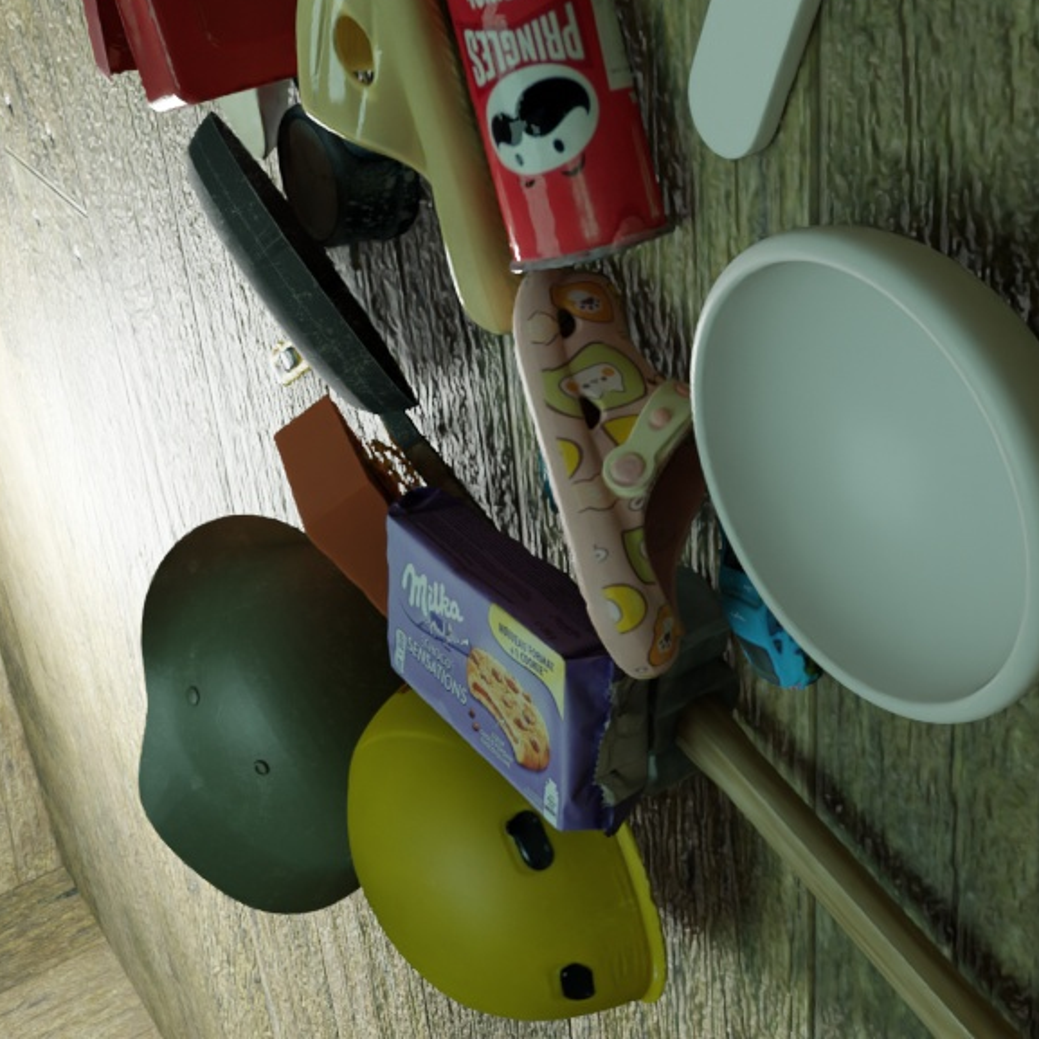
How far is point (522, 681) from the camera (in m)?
0.78
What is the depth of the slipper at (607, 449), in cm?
72.9
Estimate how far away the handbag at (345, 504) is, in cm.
97.8
